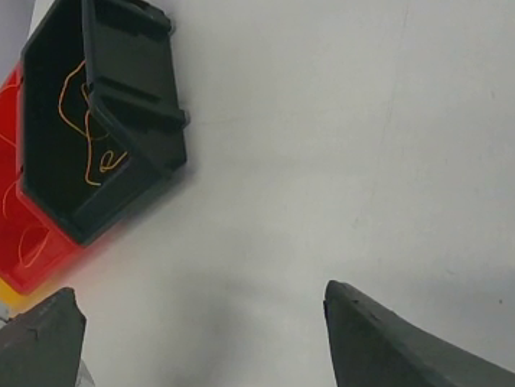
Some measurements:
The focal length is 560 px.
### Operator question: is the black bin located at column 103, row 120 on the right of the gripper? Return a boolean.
false

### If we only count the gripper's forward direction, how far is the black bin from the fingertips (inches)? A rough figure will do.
8 inches

